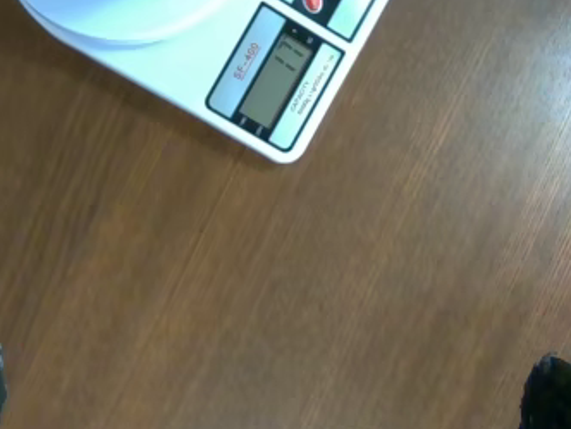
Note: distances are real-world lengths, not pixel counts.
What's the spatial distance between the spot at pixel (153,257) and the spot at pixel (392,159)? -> 15.3 centimetres.
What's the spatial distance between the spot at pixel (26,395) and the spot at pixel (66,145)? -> 14.7 centimetres.
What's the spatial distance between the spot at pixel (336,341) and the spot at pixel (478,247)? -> 10.2 centimetres.
